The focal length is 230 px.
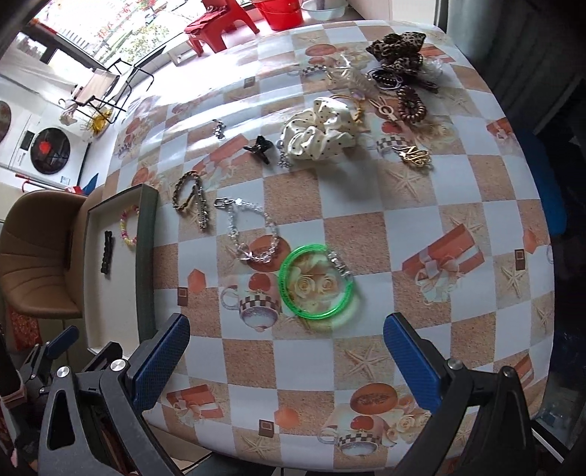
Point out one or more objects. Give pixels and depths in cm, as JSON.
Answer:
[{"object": "table", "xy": [423, 227], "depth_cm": 21.9}]

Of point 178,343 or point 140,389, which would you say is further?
point 178,343

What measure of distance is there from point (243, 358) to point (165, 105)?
48.6 centimetres

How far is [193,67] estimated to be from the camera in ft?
1.215

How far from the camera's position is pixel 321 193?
0.834 ft

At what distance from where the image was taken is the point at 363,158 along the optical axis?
24.9cm

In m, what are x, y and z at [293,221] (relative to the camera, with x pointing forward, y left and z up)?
(0.256, 0.000, 0.018)

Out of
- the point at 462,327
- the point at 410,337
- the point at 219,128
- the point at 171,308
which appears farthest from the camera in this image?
the point at 219,128

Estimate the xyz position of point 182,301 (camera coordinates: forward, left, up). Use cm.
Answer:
(27.6, 14.9, -8.4)

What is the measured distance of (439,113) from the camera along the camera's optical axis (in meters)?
0.233

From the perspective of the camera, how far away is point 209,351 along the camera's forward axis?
253 mm

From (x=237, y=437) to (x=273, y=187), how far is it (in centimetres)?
33.2

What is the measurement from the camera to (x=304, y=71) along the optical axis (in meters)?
0.295

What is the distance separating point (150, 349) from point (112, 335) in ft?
1.262

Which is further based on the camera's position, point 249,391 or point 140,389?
point 249,391

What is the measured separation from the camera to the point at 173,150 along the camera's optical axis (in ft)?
1.097

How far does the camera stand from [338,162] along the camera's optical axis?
256 mm

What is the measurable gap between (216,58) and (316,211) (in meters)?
0.406
